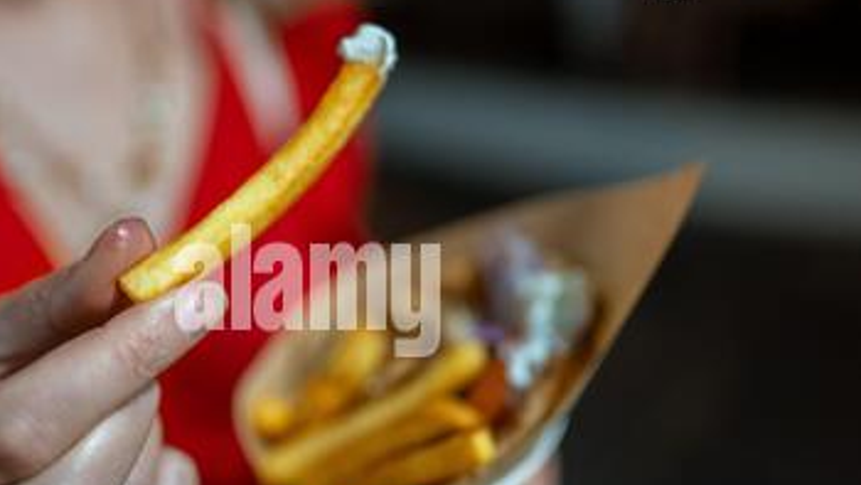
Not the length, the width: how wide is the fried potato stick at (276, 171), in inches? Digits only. 0.5
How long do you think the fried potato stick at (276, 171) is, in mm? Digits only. 89
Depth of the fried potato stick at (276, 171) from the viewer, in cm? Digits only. 43.8
